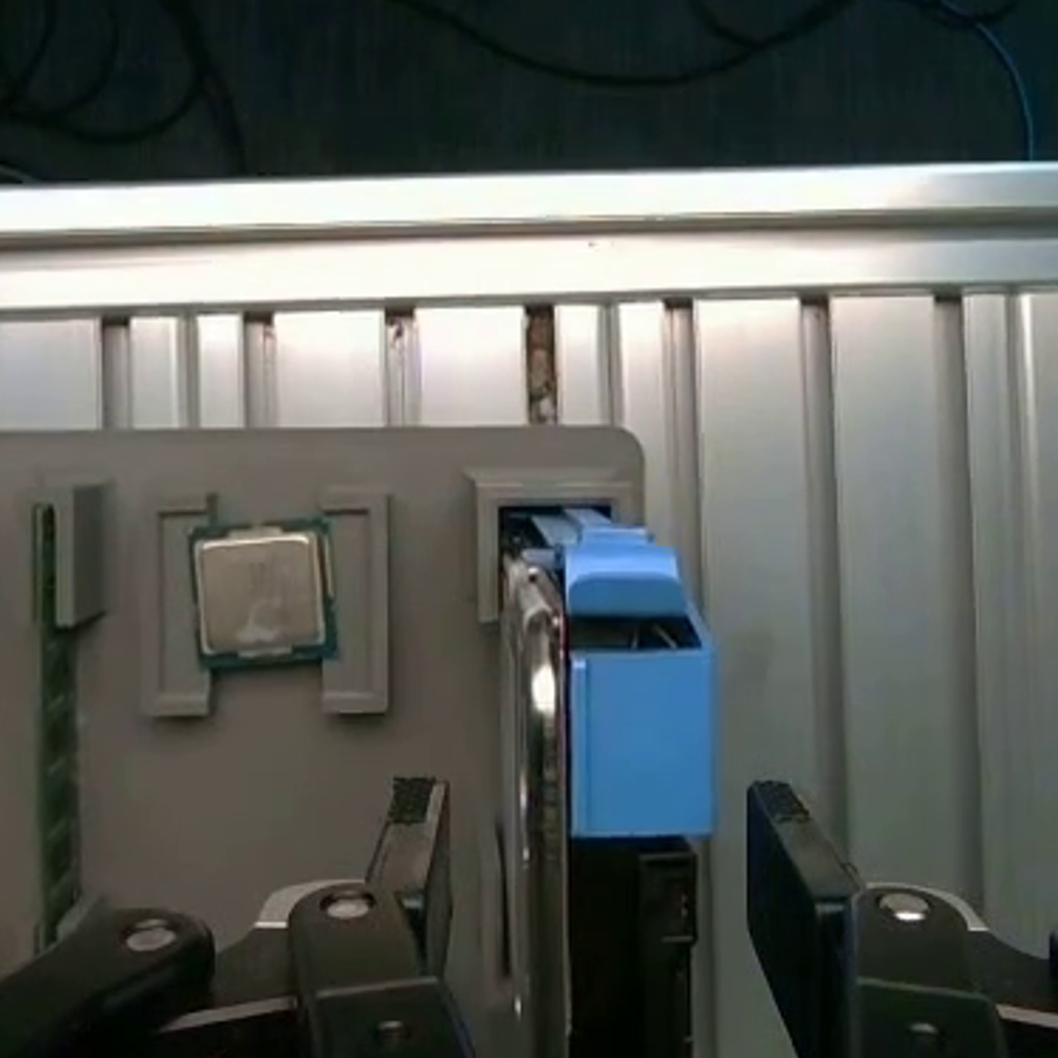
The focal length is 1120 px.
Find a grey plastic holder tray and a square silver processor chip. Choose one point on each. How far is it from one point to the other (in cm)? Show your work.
Grey plastic holder tray: pixel (233, 785), depth ≈ 30.2 cm
Square silver processor chip: pixel (258, 578), depth ≈ 29.3 cm
Gap across the image ≈ 5.8 cm
Depth gap = 30.2 - 29.3 = 0.9 cm
Straight-line distance = √(gap across the image² + depth gap²) = √(5.8² + 0.9²) = 5.9 cm
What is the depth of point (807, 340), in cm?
32.5
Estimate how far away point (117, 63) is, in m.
1.141
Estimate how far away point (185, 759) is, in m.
0.302
